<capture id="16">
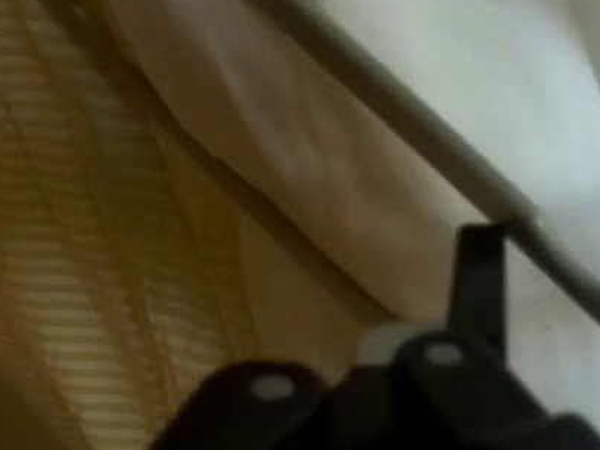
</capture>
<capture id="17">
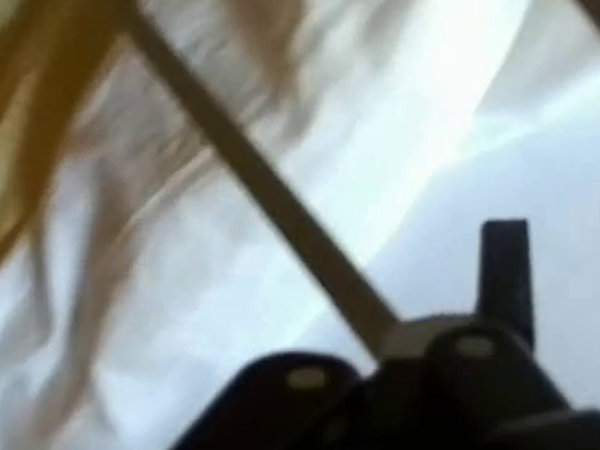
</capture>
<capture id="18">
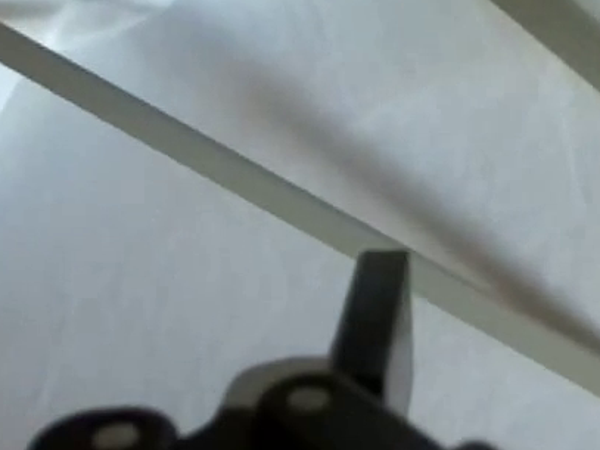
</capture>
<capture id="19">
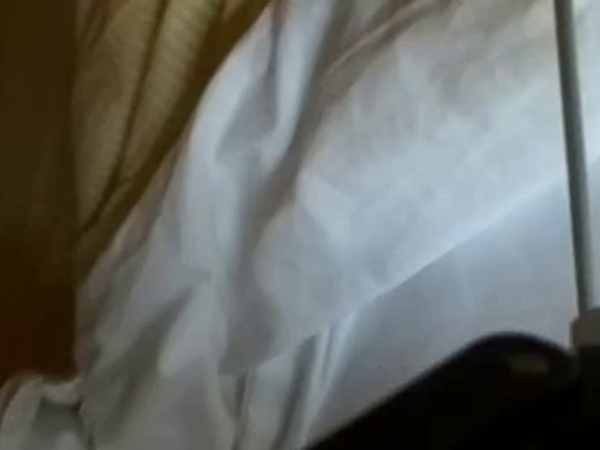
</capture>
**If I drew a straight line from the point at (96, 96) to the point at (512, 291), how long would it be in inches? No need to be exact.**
11 inches

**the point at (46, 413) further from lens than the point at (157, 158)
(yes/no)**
yes

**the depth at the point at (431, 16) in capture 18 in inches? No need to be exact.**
10 inches

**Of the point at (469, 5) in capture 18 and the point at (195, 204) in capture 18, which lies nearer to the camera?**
the point at (469, 5) in capture 18

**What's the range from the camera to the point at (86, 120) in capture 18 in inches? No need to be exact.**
13 inches

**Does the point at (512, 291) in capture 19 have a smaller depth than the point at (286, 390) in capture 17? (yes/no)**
no

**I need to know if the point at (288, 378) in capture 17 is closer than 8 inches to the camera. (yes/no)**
yes

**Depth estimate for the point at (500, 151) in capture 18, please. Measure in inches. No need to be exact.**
10 inches

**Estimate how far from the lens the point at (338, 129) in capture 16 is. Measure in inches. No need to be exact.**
8 inches

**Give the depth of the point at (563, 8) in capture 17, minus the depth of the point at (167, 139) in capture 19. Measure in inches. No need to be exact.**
-9 inches

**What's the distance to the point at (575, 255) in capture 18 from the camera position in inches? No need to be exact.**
9 inches

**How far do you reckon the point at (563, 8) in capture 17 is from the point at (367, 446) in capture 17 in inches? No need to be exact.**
9 inches

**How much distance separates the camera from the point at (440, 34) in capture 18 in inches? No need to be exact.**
10 inches

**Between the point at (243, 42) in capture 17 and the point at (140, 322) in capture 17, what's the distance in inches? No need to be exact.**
5 inches

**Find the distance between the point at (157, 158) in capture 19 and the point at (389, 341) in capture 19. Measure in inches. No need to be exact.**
6 inches

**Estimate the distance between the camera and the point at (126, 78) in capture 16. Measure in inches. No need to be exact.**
14 inches

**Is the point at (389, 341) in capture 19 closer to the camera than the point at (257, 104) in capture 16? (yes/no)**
no

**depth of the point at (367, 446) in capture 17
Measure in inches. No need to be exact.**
5 inches

